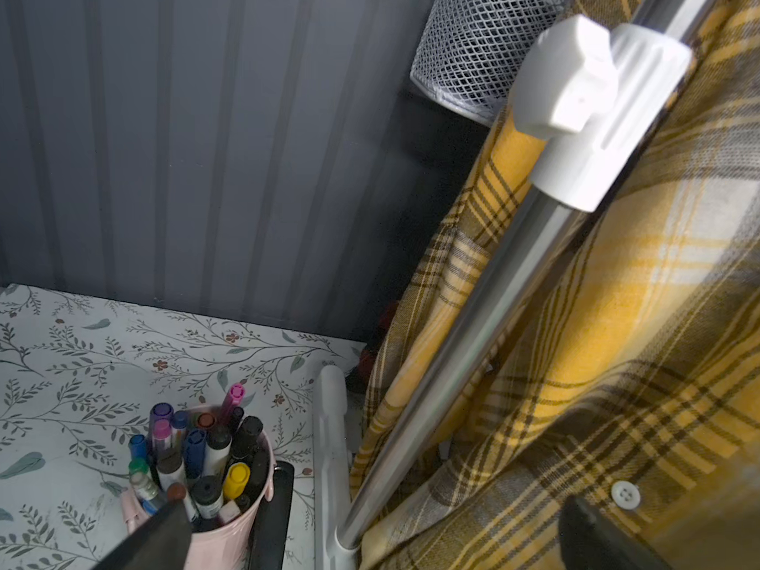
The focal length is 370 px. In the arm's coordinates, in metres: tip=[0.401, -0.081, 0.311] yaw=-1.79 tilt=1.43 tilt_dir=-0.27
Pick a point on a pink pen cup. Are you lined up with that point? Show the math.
Pink pen cup: pixel (220, 552)
Where the gripper would land if it went straight down: below the picture
Gap right in the picture ≈ -0.037 m
Gap up in the picture ≈ 0.073 m
Picture right, in the arm's axes = (cos(yaw), sin(yaw)) = (cos(-1.79), sin(-1.79)) = (-0.217, -0.976)
Picture up, in the arm's axes = (-sin(yaw), cos(yaw)) = (0.976, -0.217)
Move = gap right * picture right + gap up * picture up = -0.037 * (-0.217, -0.976) + 0.073 * (0.976, -0.217) = (0.079, 0.020) m
Goal = tip + move = (0.401, -0.081) + (0.079, 0.020) = (0.480, -0.061) m
Distance to move = sqrt(0.079^2 + 0.020^2) = 0.081 m
Lined up (within 0.02 m)? 0.081 >= 0.02, so no
